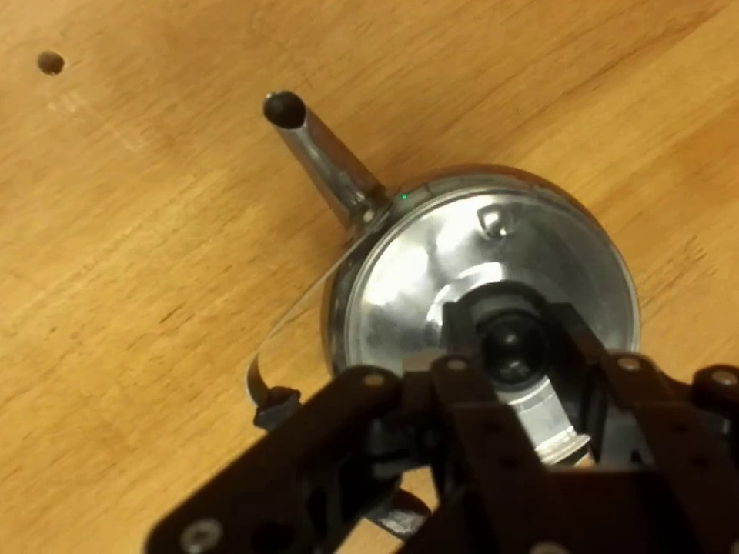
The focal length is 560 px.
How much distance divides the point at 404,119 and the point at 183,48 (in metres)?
0.096

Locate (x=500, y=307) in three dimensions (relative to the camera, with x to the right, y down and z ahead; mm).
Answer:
(38, 9, 161)

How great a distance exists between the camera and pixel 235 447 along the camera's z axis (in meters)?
0.260

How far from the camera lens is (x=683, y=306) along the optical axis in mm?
264

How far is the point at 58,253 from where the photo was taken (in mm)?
248

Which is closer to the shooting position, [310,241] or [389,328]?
[389,328]

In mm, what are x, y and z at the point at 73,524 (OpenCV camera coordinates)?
(-130, 109, 260)

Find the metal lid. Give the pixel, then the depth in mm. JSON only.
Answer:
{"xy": [452, 254], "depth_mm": 168}

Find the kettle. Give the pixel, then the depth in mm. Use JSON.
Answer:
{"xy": [336, 318], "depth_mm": 175}

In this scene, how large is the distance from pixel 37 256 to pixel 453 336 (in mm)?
191

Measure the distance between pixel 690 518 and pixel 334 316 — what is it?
4.66 inches

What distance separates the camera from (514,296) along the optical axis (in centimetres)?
16.5

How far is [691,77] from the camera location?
25.4 cm

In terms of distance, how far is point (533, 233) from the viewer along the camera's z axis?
169 mm

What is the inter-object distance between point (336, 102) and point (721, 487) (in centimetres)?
21.0

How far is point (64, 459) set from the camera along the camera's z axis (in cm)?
25.7

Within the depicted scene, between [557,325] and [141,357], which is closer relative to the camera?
[557,325]

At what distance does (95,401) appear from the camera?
25.5 cm

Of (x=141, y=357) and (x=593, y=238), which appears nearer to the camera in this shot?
(x=593, y=238)
